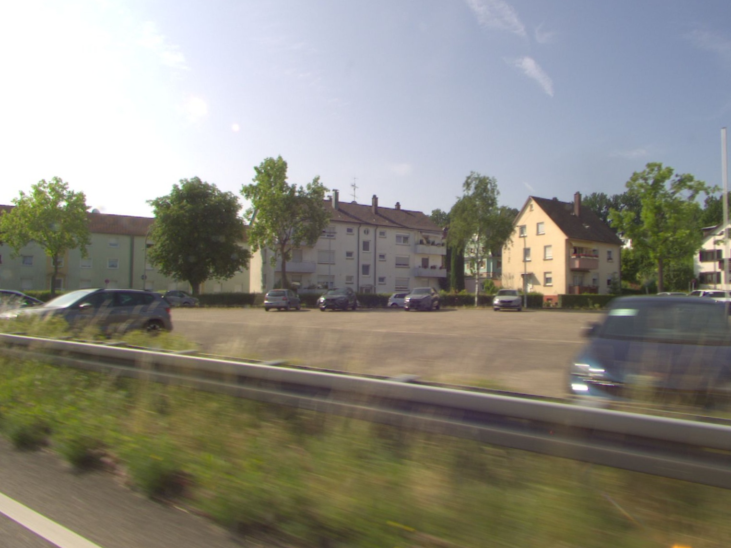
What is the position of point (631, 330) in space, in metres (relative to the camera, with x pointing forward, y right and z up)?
(6.45, 3.77, -0.77)

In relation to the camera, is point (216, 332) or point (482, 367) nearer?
point (482, 367)

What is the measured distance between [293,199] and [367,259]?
1843cm

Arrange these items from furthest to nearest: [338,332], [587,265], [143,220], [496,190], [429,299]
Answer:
1. [143,220]
2. [587,265]
3. [496,190]
4. [429,299]
5. [338,332]

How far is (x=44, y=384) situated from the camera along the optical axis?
5529mm

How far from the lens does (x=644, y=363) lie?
4582mm

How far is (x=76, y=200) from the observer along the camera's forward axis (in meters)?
39.7

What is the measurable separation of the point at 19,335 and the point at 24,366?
0.94 m

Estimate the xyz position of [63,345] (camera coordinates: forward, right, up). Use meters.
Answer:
(5.77, -3.56, -0.81)

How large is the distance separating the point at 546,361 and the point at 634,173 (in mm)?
33217

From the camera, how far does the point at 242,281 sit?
6876cm

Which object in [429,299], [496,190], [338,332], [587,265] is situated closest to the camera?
[338,332]

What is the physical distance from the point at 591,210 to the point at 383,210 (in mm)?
25818

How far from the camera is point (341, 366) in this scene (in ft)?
33.7

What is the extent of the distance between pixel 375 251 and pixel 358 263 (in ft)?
8.86

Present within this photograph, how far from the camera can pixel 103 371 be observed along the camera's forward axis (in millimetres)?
5305

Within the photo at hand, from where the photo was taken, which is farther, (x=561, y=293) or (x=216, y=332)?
(x=561, y=293)

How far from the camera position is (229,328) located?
18812 millimetres

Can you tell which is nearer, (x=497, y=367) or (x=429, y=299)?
(x=497, y=367)

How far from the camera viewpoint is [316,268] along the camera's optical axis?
52.2 meters

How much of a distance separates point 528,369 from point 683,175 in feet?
108

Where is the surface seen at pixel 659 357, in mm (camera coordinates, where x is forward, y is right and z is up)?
(4555, 2948, -805)

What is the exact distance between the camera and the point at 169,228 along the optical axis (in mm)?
48017
